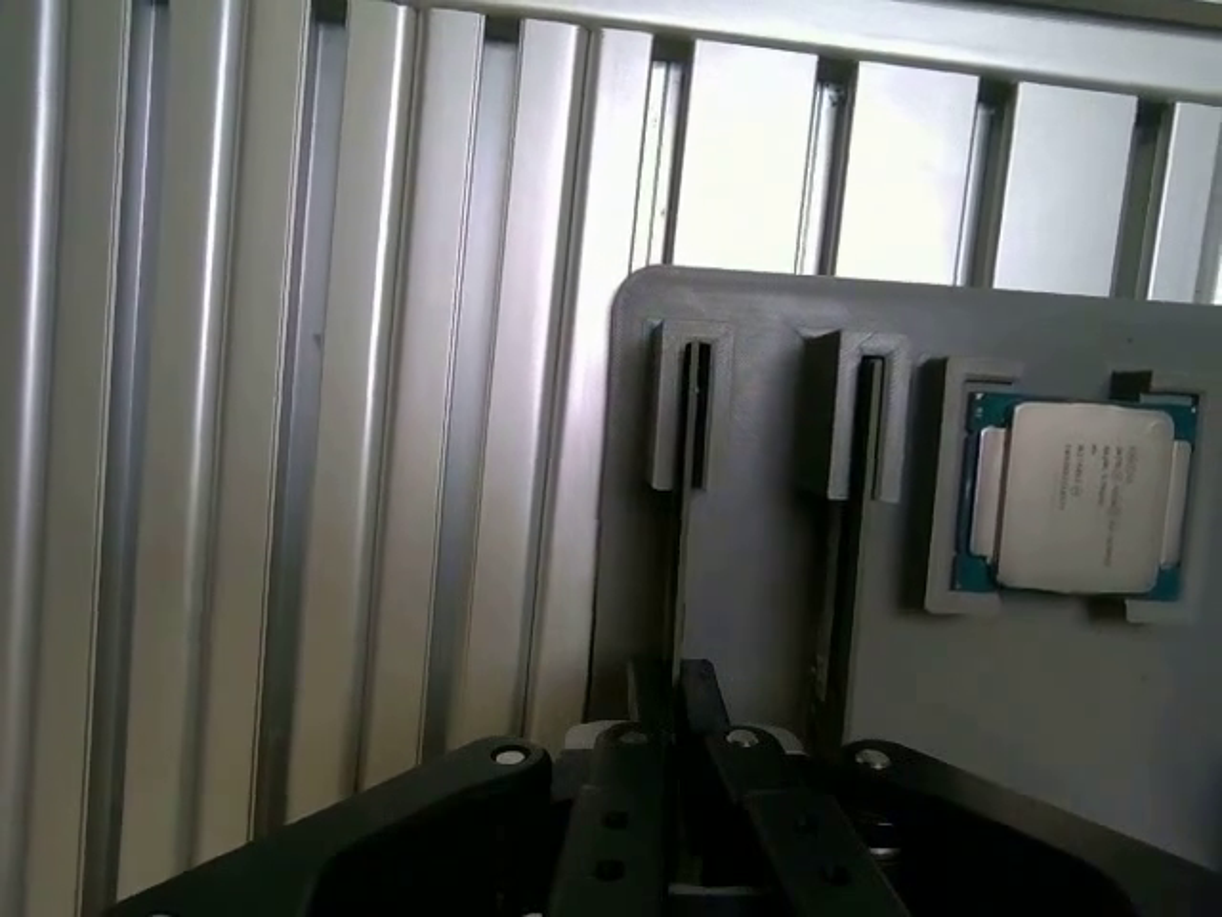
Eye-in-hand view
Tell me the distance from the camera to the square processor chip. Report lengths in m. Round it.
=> 0.17 metres
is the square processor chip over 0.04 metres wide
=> Yep
